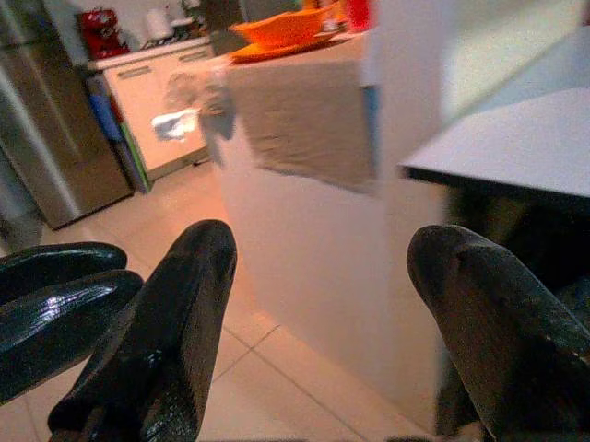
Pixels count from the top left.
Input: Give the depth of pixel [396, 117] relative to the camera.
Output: 450 mm from the camera.
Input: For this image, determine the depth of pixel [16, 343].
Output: It's about 104 mm away.
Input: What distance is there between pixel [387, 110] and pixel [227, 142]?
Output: Around 428 mm, point to point.
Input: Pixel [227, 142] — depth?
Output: I'd say 796 mm.
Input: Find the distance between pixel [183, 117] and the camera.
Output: Somewhere near 819 mm.
